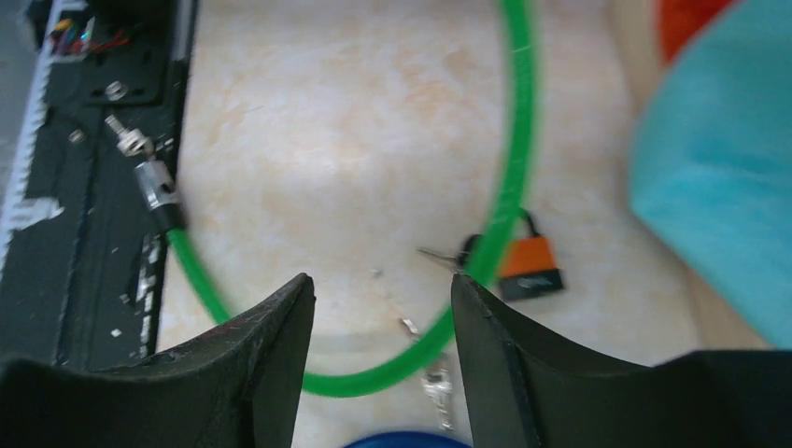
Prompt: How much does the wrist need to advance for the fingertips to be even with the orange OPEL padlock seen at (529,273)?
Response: 0.080 m.

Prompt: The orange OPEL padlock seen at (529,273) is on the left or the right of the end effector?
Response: Right.

